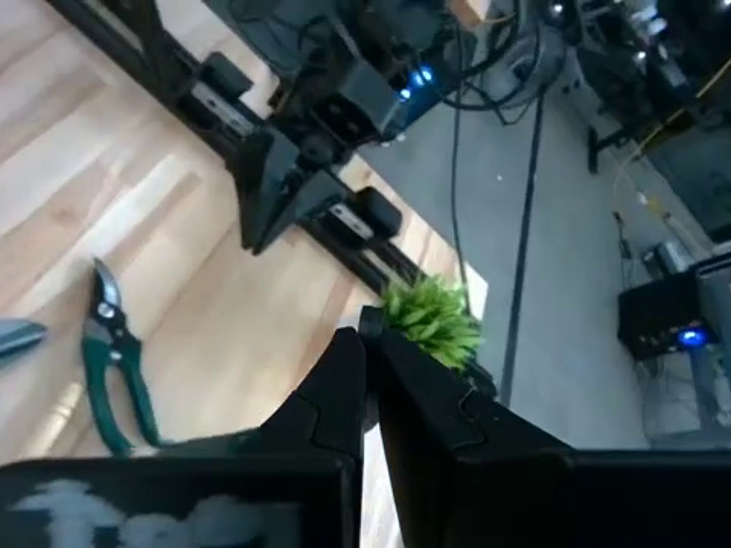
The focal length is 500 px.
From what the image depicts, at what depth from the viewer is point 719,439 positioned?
2.771m

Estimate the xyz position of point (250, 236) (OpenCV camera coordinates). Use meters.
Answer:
(-0.074, -0.024, 0.312)

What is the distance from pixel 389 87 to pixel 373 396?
0.276 metres

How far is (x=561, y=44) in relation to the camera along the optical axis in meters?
4.064

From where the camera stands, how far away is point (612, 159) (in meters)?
4.612

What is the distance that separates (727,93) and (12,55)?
4.760m

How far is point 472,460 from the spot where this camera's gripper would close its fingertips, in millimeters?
54

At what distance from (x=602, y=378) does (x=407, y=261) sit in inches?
102.82

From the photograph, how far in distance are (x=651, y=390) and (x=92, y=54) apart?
356.7 cm

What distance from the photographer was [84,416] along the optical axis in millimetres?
366

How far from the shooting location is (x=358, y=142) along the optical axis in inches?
13.86

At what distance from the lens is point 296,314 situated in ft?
1.771

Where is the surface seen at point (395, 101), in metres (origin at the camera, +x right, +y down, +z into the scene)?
(0.019, -0.116, 0.332)

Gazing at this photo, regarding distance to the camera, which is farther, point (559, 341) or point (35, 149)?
point (559, 341)

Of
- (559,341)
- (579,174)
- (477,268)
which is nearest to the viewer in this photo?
(477,268)

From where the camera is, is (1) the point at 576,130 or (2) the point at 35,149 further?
(1) the point at 576,130

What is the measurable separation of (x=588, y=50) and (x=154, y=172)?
4486 mm

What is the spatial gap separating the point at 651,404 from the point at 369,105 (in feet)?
11.377

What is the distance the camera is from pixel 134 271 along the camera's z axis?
435mm

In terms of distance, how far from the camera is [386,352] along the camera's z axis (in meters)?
0.092

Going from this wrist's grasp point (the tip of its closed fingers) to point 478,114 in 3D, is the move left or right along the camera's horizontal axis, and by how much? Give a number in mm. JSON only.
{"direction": "right", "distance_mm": 701}

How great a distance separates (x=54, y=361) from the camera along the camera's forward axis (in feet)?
1.199

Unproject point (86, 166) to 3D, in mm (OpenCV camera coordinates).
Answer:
(-259, -100, 439)

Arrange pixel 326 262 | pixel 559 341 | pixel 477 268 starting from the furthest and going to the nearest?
pixel 559 341
pixel 477 268
pixel 326 262

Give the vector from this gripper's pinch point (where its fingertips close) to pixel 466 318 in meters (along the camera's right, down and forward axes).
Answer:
(0.096, 0.026, 0.386)

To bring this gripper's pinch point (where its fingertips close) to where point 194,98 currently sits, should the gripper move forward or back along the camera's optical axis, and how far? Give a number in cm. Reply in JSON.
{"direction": "forward", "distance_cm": 21.6}

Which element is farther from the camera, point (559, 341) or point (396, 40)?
point (559, 341)
